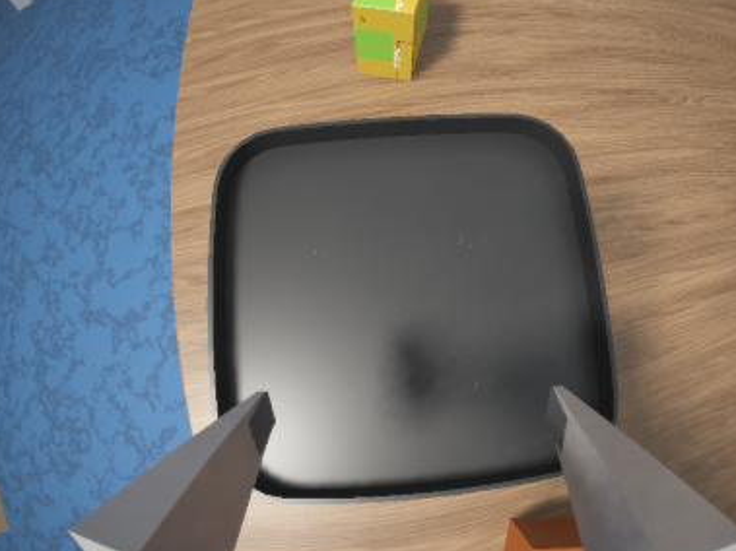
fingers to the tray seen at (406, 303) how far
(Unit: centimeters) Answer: About 12.4 centimeters straight-line.
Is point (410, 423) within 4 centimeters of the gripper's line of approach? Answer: No.
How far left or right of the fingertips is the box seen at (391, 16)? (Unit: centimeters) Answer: Close to 1.7 centimeters to the left.
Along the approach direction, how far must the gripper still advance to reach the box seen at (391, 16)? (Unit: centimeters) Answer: It's 15.9 centimeters.
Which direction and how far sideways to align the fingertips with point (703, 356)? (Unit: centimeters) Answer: I'd say 22.8 centimeters to the right.
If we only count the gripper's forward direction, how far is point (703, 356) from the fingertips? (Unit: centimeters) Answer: Roughly 11.6 centimeters.
